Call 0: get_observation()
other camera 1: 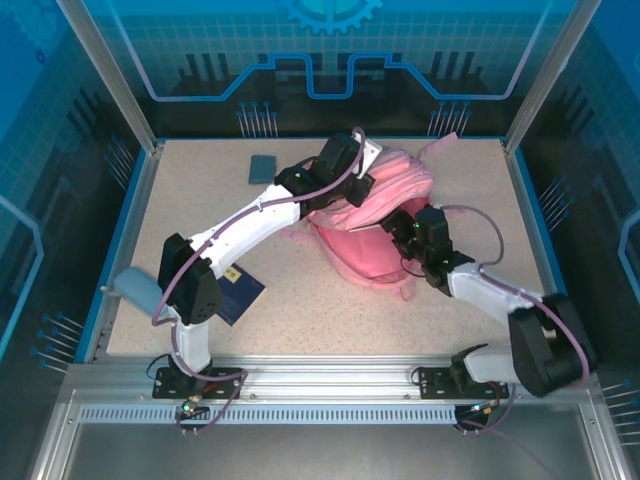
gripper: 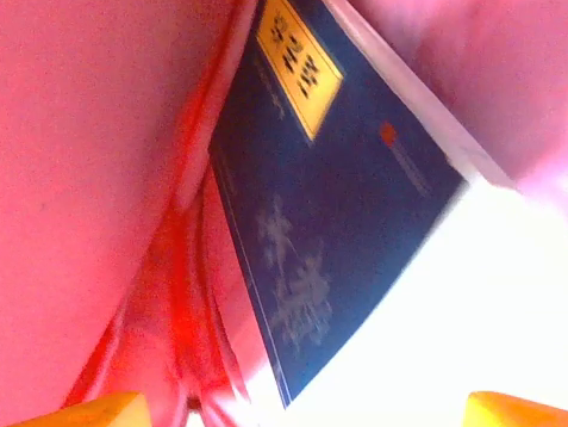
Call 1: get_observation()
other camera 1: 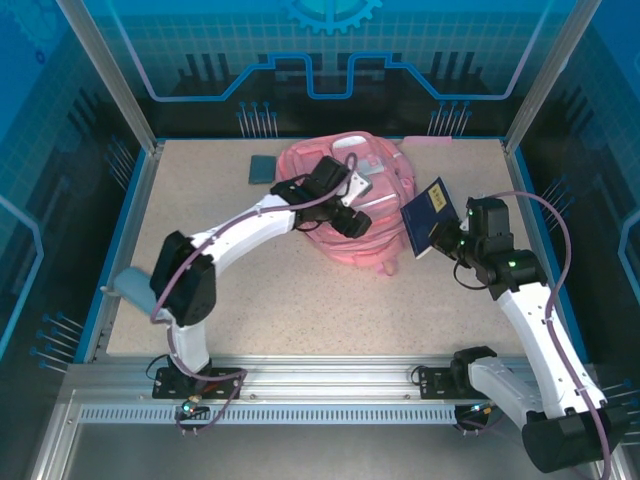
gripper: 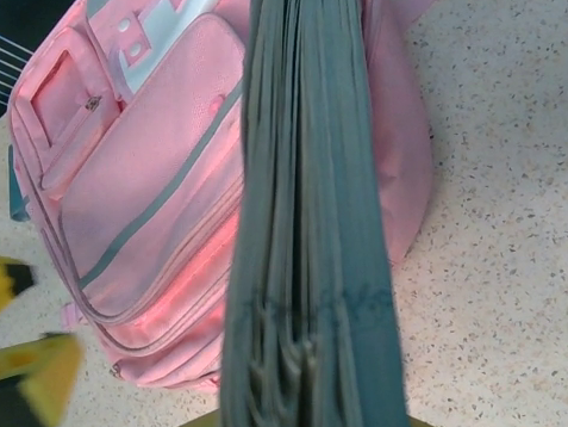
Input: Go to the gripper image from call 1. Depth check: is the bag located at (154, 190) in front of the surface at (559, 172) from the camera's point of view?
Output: no
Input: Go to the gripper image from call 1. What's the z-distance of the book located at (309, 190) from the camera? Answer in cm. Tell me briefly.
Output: 6.7 centimeters, roughly.
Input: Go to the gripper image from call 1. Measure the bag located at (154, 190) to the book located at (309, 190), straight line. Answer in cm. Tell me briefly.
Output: I get 28.6 centimeters.
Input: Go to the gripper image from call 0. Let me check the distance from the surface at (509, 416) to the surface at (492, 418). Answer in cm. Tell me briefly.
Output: About 0.3 centimeters, straight-line.
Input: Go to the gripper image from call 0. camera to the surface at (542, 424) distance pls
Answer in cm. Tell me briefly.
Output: Around 7.1 centimeters.
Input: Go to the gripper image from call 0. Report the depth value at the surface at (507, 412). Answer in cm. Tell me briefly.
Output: 7.6 centimeters or so.
